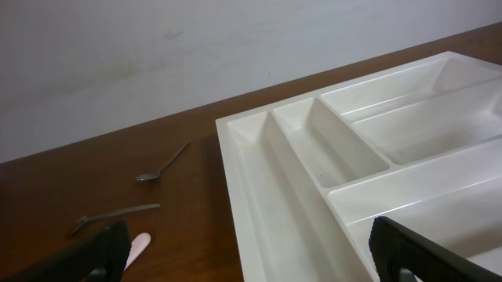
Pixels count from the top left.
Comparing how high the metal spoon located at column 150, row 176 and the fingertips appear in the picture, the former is higher.
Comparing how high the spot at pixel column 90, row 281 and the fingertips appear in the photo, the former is lower.
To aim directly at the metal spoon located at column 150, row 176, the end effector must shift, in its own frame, down.
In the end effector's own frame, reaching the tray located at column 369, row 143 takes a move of 13.7 cm to the right, 6.1 cm down and 19.6 cm forward.
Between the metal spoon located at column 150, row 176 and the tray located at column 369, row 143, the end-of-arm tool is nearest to the tray.
